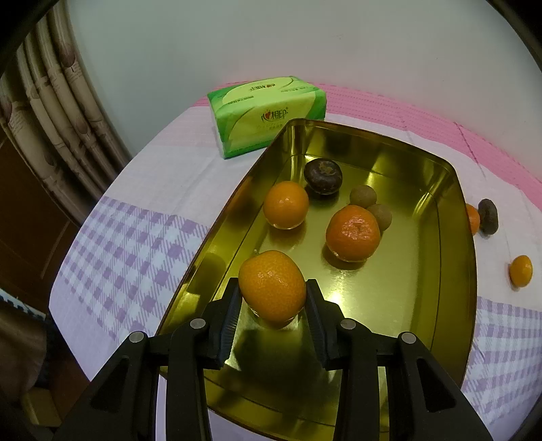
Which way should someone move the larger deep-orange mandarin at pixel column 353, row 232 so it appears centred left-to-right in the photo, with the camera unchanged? left
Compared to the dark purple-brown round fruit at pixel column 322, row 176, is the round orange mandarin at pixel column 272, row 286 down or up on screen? down
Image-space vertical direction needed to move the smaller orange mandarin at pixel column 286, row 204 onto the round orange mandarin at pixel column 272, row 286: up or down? down
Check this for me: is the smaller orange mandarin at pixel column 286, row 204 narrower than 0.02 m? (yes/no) no
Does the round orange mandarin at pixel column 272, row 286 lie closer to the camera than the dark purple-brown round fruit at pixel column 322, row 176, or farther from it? closer
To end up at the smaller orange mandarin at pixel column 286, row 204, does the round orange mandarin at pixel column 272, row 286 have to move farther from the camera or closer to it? farther
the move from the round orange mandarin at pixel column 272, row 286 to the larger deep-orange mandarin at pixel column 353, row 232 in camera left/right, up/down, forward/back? right 0.056 m / up 0.027 m / forward 0.029 m
